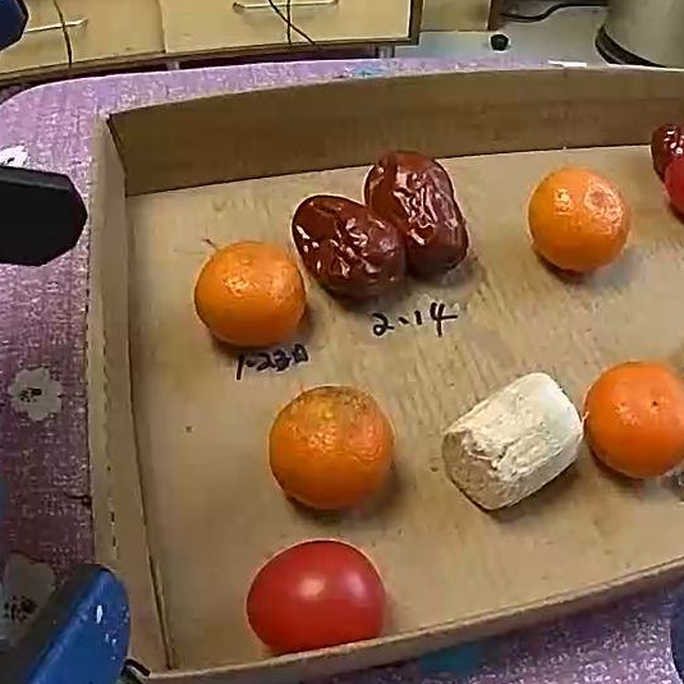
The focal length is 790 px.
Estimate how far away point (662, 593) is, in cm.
20.4
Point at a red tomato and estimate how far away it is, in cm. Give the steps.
Pixel: (313, 596)
Edge pixels: (247, 608), (379, 581)
Size in pixels = √((379 - 247)² + (608 - 581)²) = 135 px
Physical size ≈ 3.2 cm
Depth = focal length · physical size / size in pixels = 790 · 3.2 / 135 = 18.7 cm
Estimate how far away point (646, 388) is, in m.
0.215
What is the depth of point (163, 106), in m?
0.274
